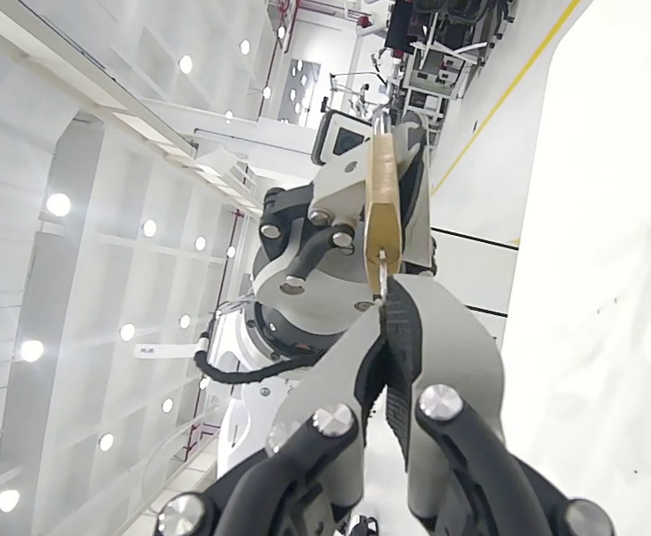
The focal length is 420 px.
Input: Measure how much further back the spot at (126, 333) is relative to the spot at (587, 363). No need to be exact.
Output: Estimated 4.8 m.
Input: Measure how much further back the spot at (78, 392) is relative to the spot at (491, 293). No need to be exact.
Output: Estimated 2.5 m.
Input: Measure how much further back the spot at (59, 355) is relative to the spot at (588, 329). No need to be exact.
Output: Estimated 3.8 m.
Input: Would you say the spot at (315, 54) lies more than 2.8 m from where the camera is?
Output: Yes
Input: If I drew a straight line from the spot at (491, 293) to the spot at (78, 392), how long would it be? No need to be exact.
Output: Around 4.3 m, point to point.
